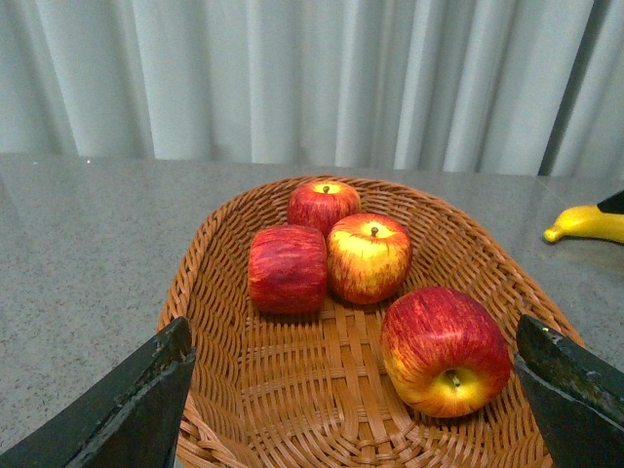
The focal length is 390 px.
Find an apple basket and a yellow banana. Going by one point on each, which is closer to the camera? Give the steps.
Apple basket: pixel (293, 390), depth ≈ 24.7 cm
Yellow banana: pixel (579, 221), depth ≈ 44.7 cm
Comparison: 24.7 < 44.7
Answer: apple basket
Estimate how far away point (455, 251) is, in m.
0.34
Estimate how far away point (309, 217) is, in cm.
34.5
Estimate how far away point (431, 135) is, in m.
0.66
